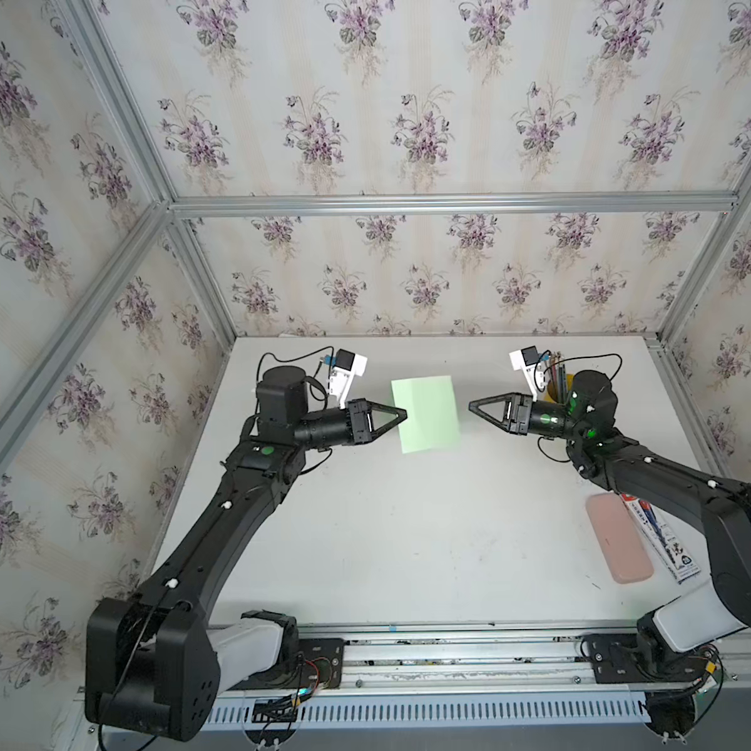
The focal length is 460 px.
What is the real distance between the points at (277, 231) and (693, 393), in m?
1.104
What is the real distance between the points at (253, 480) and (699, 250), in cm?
107.9
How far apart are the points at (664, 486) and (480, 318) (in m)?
0.760
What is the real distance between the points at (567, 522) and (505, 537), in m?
0.128
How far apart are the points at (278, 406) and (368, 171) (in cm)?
59.1
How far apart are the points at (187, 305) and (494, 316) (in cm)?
76.0
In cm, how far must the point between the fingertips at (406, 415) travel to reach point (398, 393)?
3.9
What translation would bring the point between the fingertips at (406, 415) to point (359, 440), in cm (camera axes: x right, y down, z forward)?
-6.2, 3.0, -7.9
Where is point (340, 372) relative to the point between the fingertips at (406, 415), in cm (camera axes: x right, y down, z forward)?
-9.7, -6.8, -3.6
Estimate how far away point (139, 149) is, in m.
0.849
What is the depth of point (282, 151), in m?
0.909
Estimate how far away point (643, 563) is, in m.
0.838
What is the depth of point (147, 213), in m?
0.902
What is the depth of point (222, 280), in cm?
113.3
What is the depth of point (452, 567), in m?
0.847
